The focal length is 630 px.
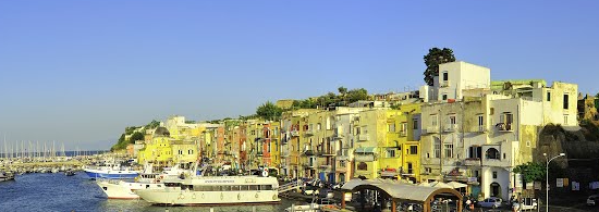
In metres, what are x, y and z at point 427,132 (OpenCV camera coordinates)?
(15.96, 3.26, 77.62)

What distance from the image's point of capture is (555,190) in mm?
68182

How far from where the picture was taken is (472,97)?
252ft

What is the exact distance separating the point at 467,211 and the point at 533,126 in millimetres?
15070

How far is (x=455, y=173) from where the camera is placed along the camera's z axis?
72.9m

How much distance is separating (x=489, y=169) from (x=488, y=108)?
6.91 metres

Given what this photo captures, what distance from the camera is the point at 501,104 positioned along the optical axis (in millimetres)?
69335

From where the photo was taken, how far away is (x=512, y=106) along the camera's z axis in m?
68.1

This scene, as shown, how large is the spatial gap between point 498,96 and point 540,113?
19.0 feet

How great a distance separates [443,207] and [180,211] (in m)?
34.3

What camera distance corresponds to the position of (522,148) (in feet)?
224

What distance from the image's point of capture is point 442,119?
75.5m

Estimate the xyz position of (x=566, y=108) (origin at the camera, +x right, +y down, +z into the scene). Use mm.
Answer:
(33164, 251, 76096)

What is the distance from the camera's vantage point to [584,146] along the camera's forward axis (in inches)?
2842

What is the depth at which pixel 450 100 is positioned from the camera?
77.4m

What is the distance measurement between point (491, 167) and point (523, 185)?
404cm

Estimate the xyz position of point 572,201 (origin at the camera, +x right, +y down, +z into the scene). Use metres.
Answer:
(29.06, 10.19, 64.98)
